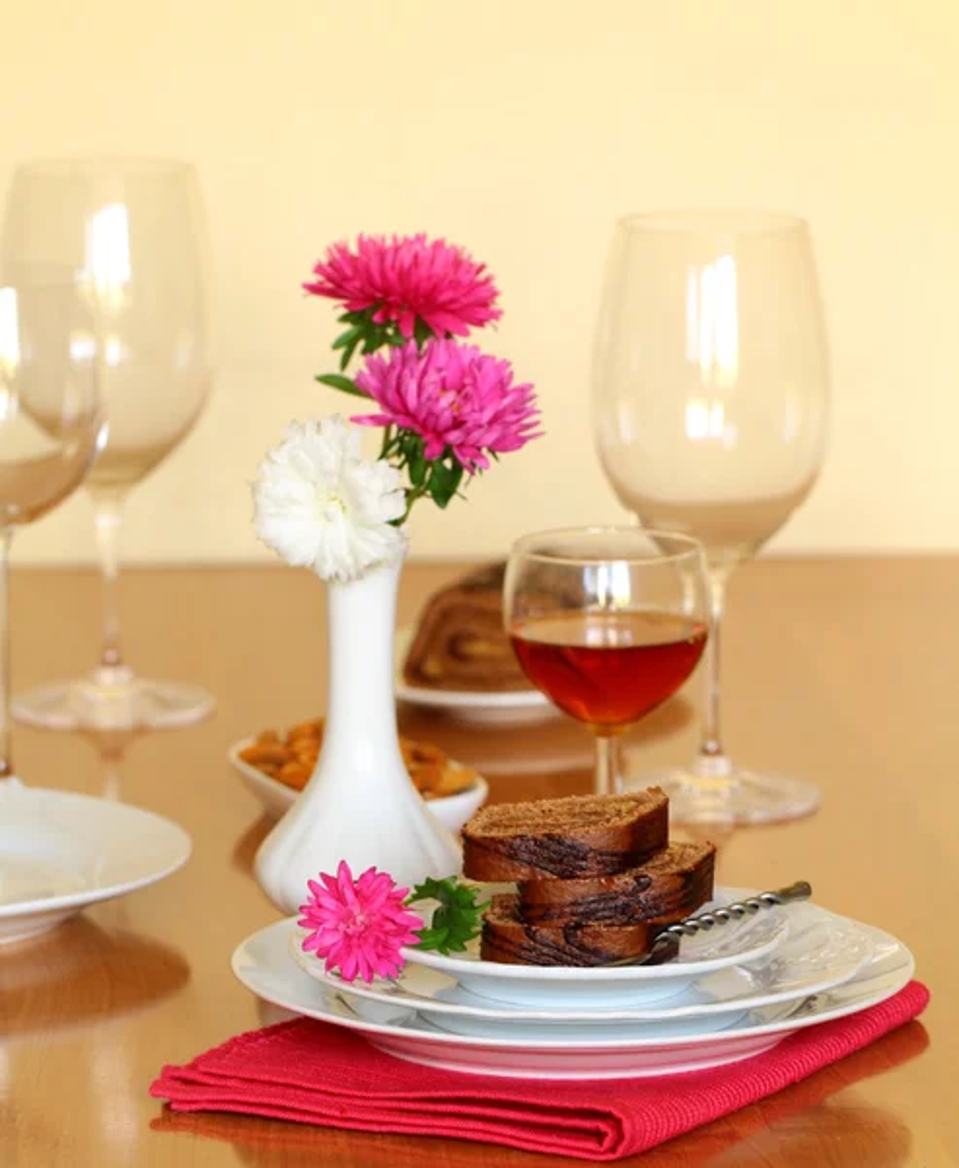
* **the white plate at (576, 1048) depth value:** 1.02 m.
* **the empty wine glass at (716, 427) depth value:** 1.40 m.
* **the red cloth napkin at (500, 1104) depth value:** 1.03 m.
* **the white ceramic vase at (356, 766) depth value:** 1.23 m.
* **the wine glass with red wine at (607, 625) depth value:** 1.27 m.
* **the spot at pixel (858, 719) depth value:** 1.59 m.
